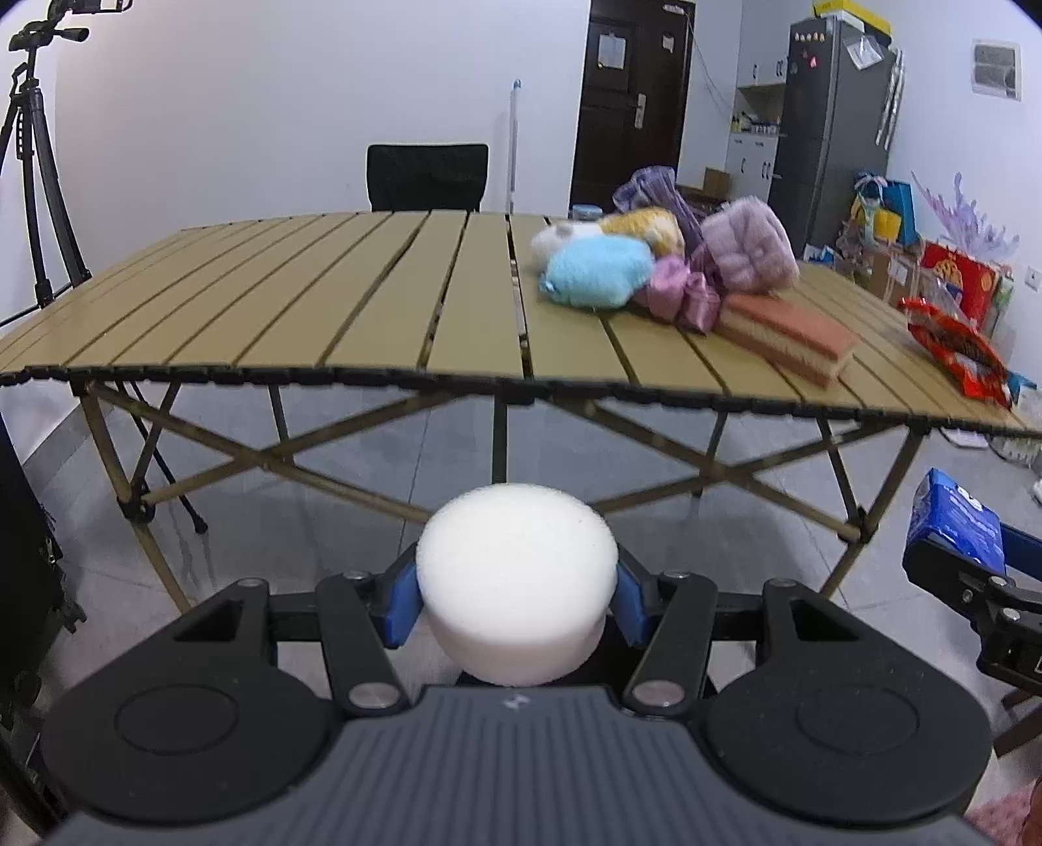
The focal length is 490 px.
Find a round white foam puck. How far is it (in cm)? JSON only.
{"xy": [516, 586], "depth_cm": 10.6}
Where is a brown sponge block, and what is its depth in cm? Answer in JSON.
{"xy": [787, 335], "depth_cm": 29.7}
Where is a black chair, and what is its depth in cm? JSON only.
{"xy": [427, 176], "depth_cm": 125.1}
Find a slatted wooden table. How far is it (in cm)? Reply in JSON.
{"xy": [325, 313], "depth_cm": 32.3}
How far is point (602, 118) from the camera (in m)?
3.345
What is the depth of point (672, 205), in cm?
37.4
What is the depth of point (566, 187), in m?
1.701
